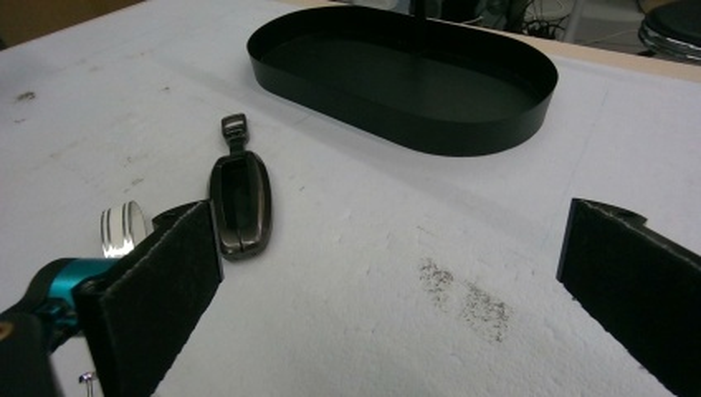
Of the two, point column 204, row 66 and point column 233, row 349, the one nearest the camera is point column 233, row 349.
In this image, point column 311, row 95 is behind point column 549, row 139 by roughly 4.0 cm.
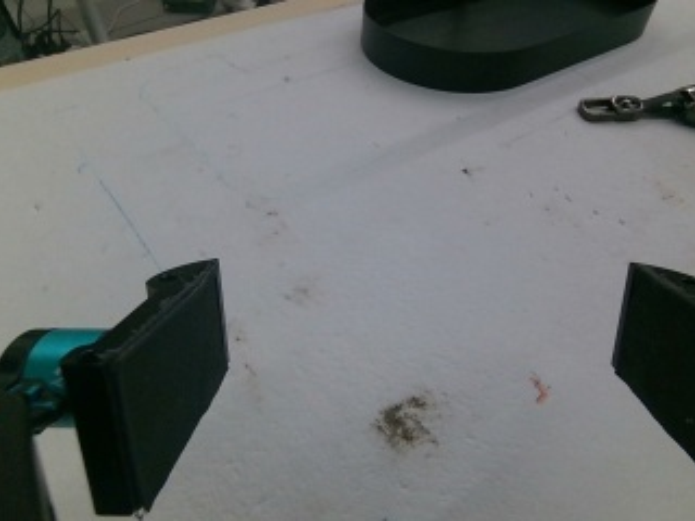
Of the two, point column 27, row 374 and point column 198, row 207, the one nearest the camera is point column 27, row 374.
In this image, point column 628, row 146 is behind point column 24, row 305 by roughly 9.3 cm.
